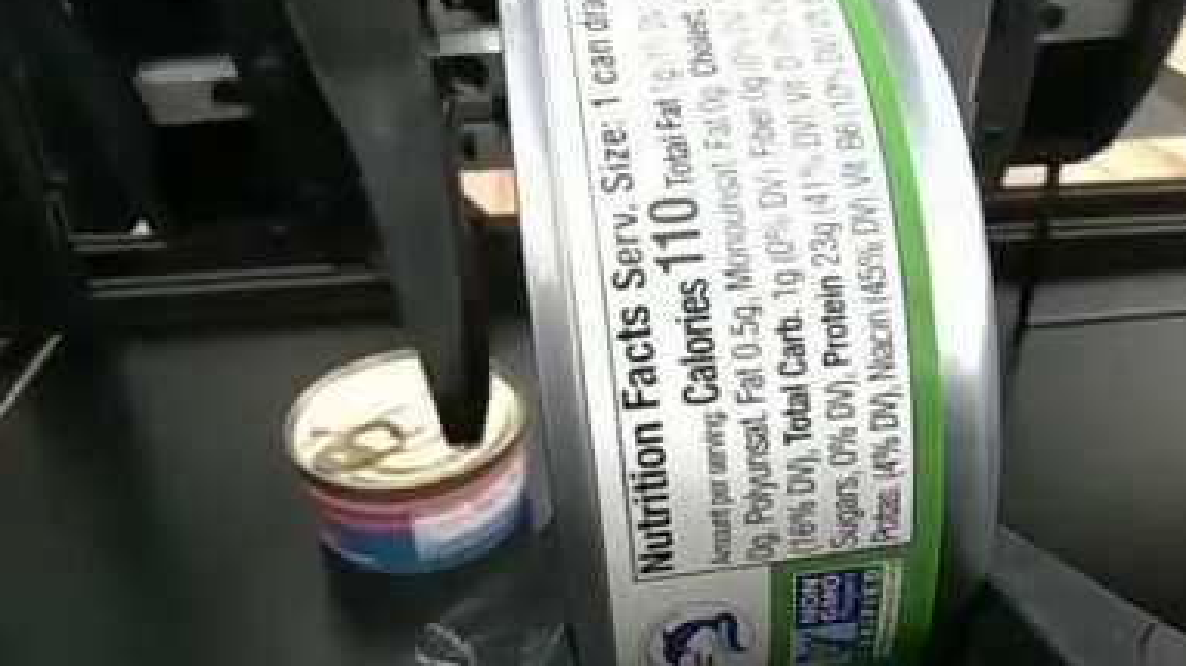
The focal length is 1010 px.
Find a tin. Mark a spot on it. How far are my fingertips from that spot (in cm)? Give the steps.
Where the fingertips would meet: at (781, 550), depth ~ 10.9 cm
Tin: at (416, 497), depth ~ 33.5 cm
Forward = object depth - fingertip depth = 33.5 - 10.9 = 22.6 cm
Right of the fingertips ~ -9.9 cm
Down from the fingertips ~ 2.1 cm
Distance = sqrt(forward**2 + right**2 + down**2) = sqrt(22.6**2 + (-9.9)**2 + 2.1**2) = 24.8 cm
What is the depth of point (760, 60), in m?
0.076
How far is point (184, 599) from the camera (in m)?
0.346
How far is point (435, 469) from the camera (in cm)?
34.0
